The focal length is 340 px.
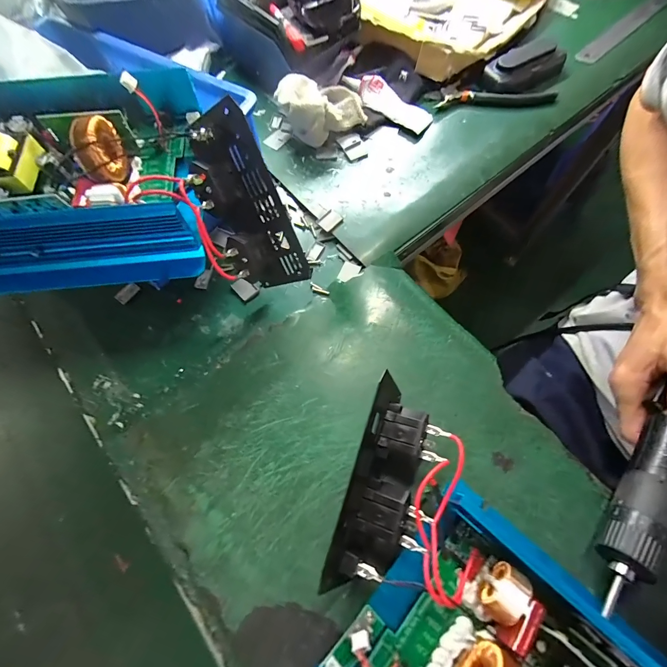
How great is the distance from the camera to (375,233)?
344mm

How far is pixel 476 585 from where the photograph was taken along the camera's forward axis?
0.22 metres

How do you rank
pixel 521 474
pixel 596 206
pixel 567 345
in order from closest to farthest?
pixel 521 474
pixel 567 345
pixel 596 206

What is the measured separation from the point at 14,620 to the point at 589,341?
592 millimetres

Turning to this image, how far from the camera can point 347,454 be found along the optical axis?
271 millimetres

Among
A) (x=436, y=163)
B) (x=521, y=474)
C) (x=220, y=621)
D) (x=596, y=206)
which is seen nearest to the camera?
(x=220, y=621)

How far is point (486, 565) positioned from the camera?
0.22 meters

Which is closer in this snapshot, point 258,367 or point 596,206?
point 258,367

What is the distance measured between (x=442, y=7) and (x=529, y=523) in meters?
0.60

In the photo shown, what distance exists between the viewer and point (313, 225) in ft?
1.15

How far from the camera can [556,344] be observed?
17.24 inches

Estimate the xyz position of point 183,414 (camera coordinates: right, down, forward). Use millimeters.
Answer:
(-126, 68, 284)

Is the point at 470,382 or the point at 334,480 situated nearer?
the point at 334,480

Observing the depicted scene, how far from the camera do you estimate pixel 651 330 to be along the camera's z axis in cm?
28.5

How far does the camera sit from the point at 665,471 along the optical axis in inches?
9.09

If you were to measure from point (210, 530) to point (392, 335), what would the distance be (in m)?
0.21

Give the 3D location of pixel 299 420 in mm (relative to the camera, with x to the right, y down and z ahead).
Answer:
(-28, 73, 282)

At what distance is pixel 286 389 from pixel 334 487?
88 millimetres

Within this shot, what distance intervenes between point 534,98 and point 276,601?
56.5 centimetres

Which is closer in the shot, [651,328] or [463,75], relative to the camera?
[651,328]

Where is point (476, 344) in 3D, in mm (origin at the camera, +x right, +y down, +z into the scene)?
(131, 10, 310)

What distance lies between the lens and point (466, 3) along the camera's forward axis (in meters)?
0.43

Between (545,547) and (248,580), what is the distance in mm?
213
